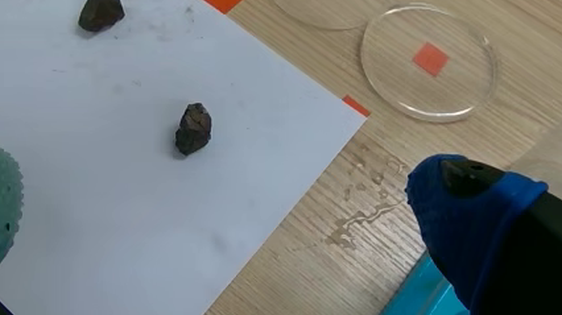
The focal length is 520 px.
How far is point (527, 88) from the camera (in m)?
0.338
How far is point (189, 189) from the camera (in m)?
0.284
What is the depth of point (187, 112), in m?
0.284
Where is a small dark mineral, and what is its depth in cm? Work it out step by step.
Location: (194, 129)
Endpoints: (193, 104), (193, 152)
Apparent size = 152 - 104 = 48 px
True size ~ 2.6 cm
Depth = focal length * true size / apparent size = 520 * 2.6 / 48 = 28.2 cm
